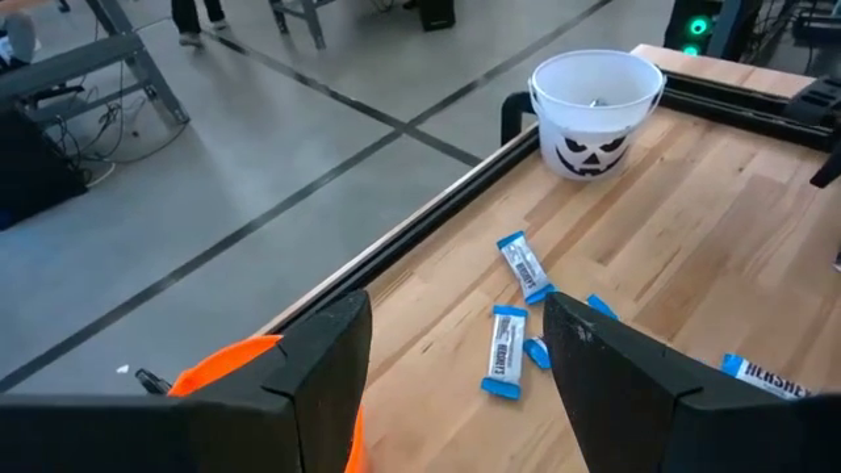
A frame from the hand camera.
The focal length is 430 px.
Question: In this image, how far are the gripper's fingertips from the blue wrapper at [515, 248]?
Answer: Roughly 37.2 cm.

